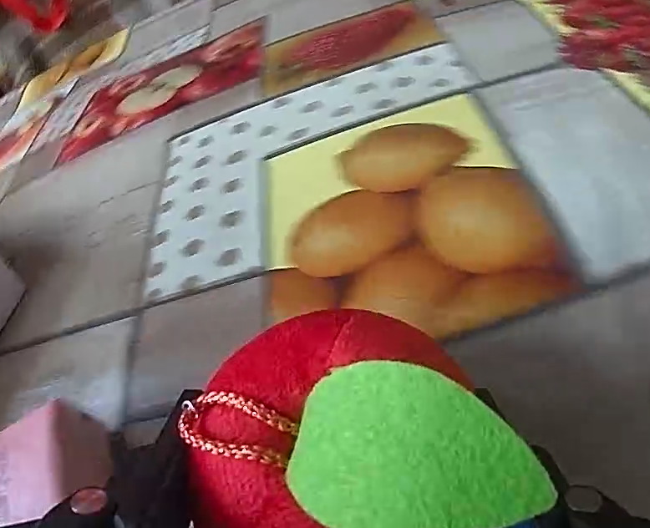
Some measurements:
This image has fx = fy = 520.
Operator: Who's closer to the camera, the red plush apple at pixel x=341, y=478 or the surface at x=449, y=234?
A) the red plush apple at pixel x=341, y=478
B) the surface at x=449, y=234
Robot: A
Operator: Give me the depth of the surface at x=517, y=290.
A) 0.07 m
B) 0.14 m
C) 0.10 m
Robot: B
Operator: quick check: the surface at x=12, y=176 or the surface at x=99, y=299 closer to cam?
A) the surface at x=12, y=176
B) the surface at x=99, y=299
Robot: B
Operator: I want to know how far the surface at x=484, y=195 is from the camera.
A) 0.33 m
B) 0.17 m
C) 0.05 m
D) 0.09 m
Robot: B
